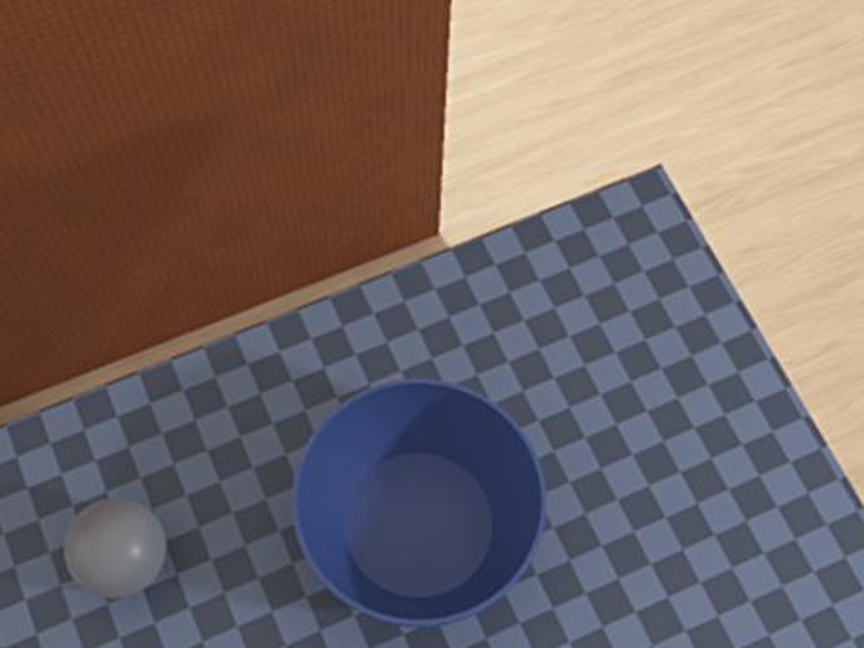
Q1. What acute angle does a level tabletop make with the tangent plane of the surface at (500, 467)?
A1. about 61°

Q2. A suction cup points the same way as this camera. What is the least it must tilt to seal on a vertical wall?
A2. about 66°

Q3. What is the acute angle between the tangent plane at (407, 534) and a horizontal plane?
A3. about 0°

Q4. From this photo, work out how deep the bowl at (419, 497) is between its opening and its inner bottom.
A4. about 2 inches

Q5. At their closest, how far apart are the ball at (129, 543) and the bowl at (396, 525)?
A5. about 3 inches

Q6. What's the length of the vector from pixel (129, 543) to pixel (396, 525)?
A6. about 6 inches

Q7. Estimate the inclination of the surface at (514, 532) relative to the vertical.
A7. about 29°

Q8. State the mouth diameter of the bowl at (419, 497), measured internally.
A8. about 5 inches

